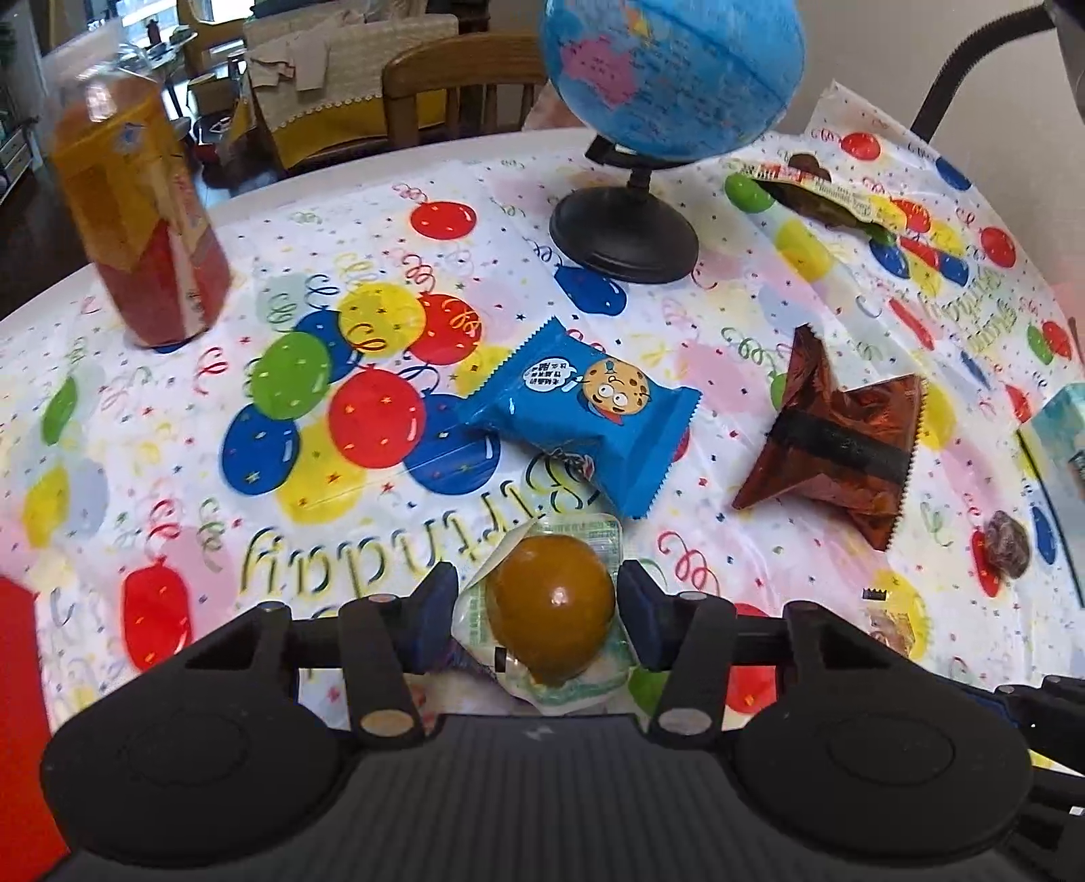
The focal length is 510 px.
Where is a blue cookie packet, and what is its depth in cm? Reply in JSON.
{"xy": [582, 414], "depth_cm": 18.8}
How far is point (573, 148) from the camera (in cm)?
36.8
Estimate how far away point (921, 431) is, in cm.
25.2
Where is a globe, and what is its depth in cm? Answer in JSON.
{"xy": [668, 74], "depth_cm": 16.3}
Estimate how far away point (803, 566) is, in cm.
20.1
